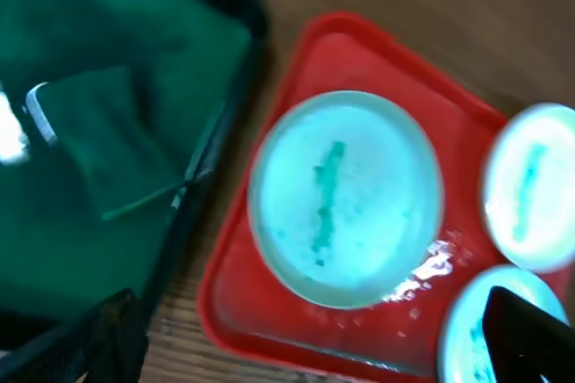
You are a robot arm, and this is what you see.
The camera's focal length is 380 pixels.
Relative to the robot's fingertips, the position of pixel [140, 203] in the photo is higher.
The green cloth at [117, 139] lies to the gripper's left.
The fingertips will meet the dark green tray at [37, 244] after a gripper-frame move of 18 cm left, 8 cm down and 13 cm forward.
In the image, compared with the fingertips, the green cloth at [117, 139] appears higher.
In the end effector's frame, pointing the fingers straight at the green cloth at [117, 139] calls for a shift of 14 cm left and 2 cm down.
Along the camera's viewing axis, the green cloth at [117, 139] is 26 cm out.
